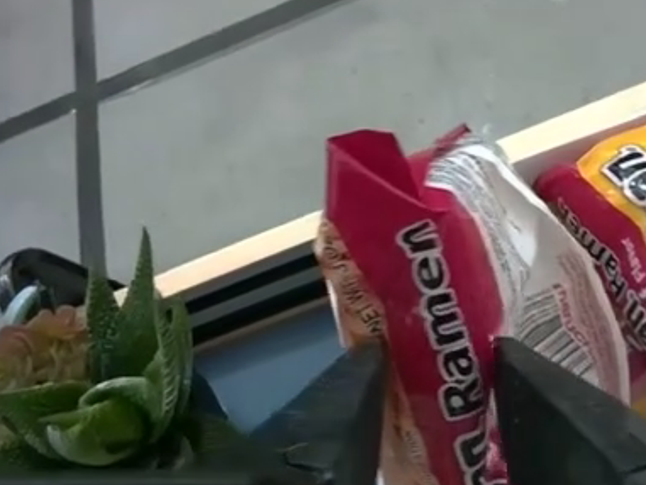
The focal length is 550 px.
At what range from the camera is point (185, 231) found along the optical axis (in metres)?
1.39

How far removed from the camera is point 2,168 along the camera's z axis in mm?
1697

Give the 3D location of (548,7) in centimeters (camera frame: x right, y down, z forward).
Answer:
(52.6, -54.8, 124.2)

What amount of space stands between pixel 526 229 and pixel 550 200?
5.1 centimetres

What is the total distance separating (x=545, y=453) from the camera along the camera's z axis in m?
0.07

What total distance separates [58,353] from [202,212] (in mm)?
1239

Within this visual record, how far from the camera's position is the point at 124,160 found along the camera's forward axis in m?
1.54

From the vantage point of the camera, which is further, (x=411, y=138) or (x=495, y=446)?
(x=411, y=138)

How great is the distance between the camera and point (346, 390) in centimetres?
7.9

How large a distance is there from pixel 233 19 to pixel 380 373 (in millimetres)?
1640

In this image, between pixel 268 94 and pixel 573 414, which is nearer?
pixel 573 414

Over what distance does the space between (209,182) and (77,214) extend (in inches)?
15.36

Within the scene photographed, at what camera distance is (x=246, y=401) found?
0.779 ft

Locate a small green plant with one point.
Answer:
(97, 377)

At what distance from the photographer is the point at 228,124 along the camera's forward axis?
145.6 cm

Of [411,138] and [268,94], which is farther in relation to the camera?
[268,94]

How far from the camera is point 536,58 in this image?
1.21 m

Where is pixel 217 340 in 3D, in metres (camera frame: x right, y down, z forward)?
(-0.046, 0.044, 0.253)

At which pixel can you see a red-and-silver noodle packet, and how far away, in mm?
(495, 245), 108 mm
